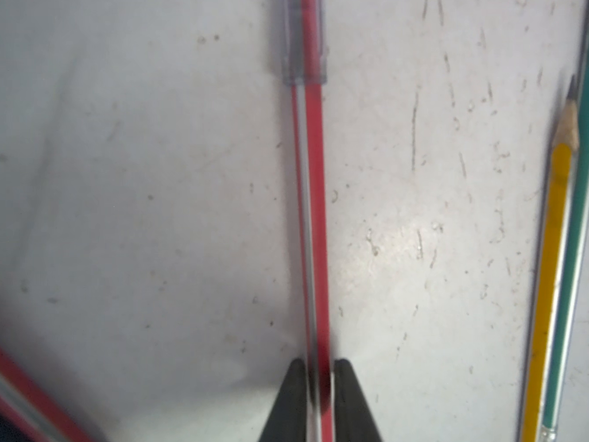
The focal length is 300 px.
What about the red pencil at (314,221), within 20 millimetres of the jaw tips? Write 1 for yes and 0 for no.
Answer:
0
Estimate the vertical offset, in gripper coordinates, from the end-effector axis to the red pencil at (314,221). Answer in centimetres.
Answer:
Go 4.7 centimetres up.
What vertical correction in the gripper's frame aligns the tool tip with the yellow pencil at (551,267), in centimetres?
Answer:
It's 2.2 centimetres up in the gripper's frame.
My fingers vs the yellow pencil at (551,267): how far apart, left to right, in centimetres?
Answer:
About 8.1 centimetres to the right, I think.
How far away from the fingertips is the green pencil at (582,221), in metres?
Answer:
It measures 0.099 metres.
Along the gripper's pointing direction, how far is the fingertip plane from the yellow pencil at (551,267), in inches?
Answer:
Still 1.0 inches.
